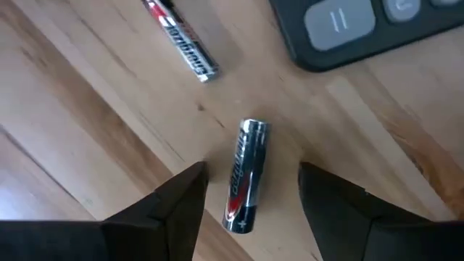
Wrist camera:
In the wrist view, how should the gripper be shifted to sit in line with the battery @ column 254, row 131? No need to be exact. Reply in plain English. You'd go 2 millimetres to the left and 25 millimetres up.
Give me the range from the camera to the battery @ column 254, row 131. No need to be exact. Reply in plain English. Approximately 90 millimetres.
